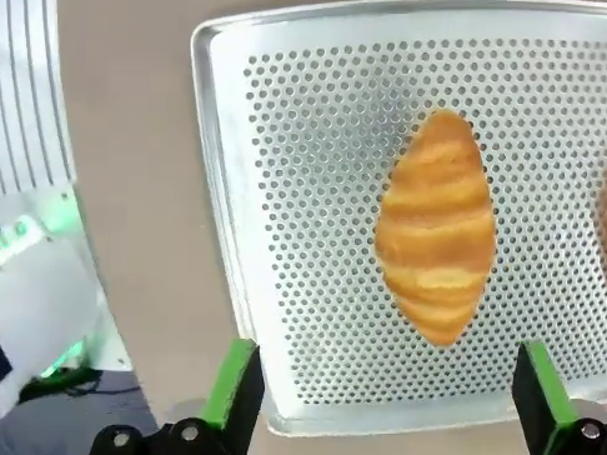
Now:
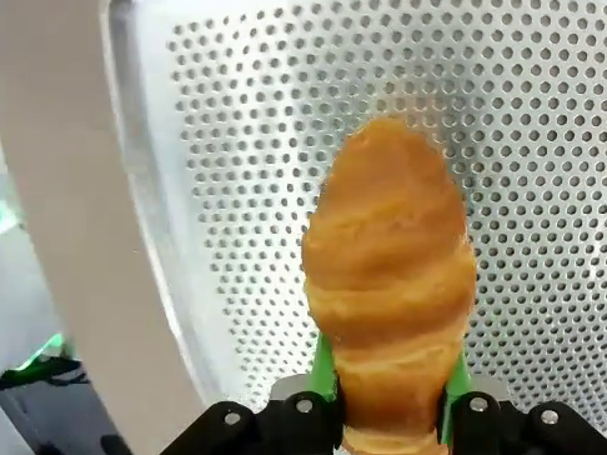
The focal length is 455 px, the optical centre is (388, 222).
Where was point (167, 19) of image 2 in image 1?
[245, 51]
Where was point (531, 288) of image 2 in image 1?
[518, 249]
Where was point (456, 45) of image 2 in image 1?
[459, 74]
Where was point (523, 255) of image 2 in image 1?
[511, 223]
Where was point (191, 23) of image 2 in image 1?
[263, 55]
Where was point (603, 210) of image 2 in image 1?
[567, 187]
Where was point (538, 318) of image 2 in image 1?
[525, 274]
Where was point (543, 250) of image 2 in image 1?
[525, 219]
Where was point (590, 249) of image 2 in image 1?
[559, 217]
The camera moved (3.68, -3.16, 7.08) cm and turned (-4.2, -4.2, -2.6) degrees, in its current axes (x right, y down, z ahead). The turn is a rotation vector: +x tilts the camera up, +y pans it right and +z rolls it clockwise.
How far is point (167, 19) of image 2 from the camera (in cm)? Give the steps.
Same point in image 1: (245, 51)
Lens distortion: too large to triangulate
Depth ≈ 17.3 cm
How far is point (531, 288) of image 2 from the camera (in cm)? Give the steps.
Same point in image 1: (518, 249)
Lens distortion: small
Without the rotation = (518, 249) rotated by (4.2, 4.2, 2.6) degrees = (554, 223)
Parallax in y = 223 − 288 = -65 px
Pixels from centre = 223 − 222 = 1 px
Depth = (focal length × move down − pixels from centre × move ahead) ÷ parallax = (455 × (-3.16) − 1 × 7.08) ÷ (-65) = (-1437.8 − 7.08) ÷ (-65) = -1444.88 ÷ (-65) = 22.2 cm
